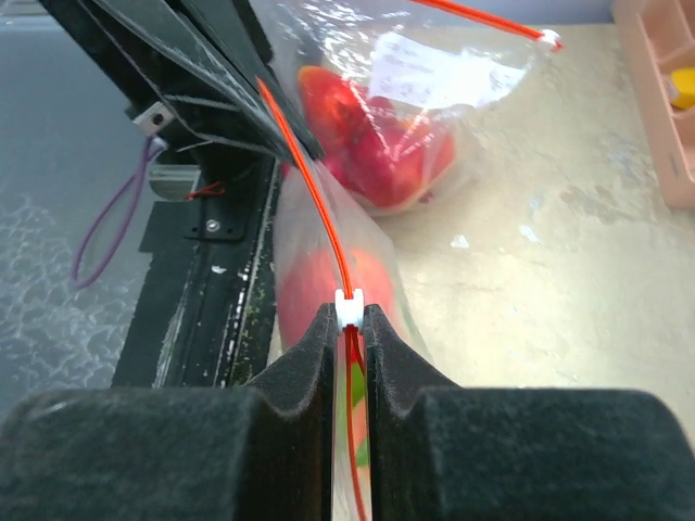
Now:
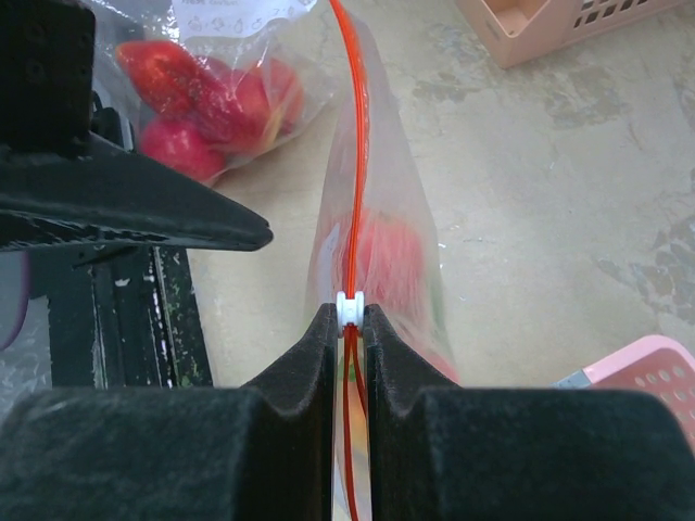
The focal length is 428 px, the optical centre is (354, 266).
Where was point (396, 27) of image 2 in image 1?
[569, 122]
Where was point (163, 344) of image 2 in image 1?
[231, 344]
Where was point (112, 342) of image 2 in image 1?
[189, 321]
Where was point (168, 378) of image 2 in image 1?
[224, 378]
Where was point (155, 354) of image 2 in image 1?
[221, 350]
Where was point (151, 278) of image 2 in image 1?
[244, 276]
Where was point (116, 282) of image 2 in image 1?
[213, 267]
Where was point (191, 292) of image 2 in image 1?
[273, 304]
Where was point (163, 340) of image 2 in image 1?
[233, 340]
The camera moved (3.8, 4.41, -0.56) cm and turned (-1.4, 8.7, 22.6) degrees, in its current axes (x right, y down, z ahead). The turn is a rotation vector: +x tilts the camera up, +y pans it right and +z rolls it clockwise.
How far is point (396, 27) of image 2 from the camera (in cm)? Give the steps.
In image 1: (569, 122)
Lens distortion: small
Without the rotation = (569, 122) rotated by (1.4, -8.7, -22.6) degrees = (427, 61)
Disparity in y = 61 - 27 = 34 px
Pixels from centre = 61 - 266 = -205 px
Depth = (focal length · move down - pixels from centre · move ahead) / disparity = (428 · 4.41 - (-205) · (-0.56)) / 34 = (1887.48 - 114.8) / 34 = 1772.68 / 34 = 52.1 cm
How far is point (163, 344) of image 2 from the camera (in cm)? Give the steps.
In image 1: (231, 344)
Lens distortion: small
Without the rotation = (231, 344) rotated by (1.4, -8.7, -22.6) degrees = (200, 393)
Disparity in y = 393 - 344 = 49 px
Pixels from centre = 393 - 266 = 127 px
Depth = (focal length · move down - pixels from centre · move ahead) / disparity = (428 · 4.41 - 127 · (-0.56)) / 49 = (1887.48 - (-71.12)) / 49 = 1958.6 / 49 = 40.0 cm
